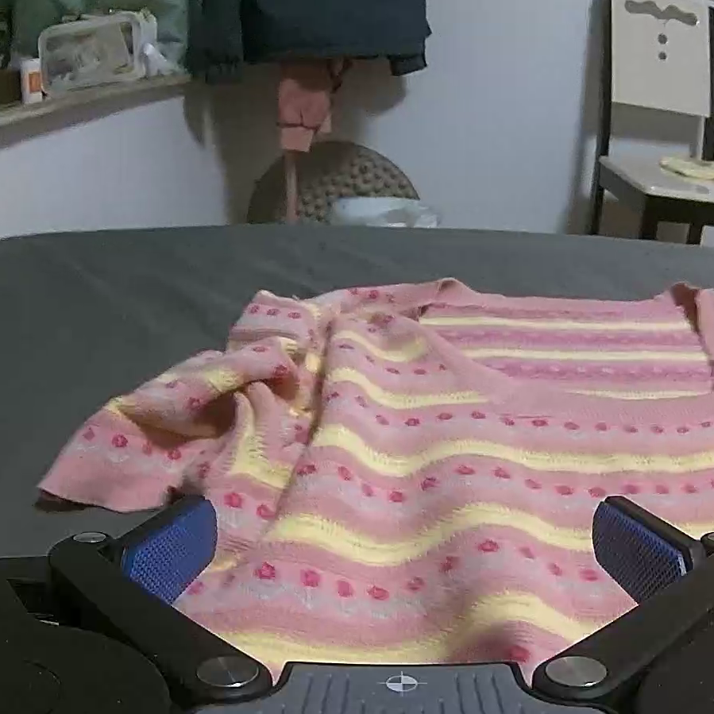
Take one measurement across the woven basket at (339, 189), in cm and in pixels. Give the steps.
Physical span ≈ 42.2 cm
Opposite edges: (249, 199), (394, 164)
Span in pixels = √((394 − 249)² + (199 − 164)²) = 149 px
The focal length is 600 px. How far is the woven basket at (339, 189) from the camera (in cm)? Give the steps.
Depth = focal length × physical span ÷ span in pixels = 600 × 42.2 ÷ 149 = 169.9 cm
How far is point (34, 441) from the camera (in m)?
0.278
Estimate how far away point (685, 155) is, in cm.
156.5
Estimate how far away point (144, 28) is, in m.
0.994
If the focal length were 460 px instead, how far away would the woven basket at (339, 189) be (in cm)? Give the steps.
Depth = focal length × physical span ÷ span in pixels = 460 × 42.2 ÷ 149 = 130.3 cm
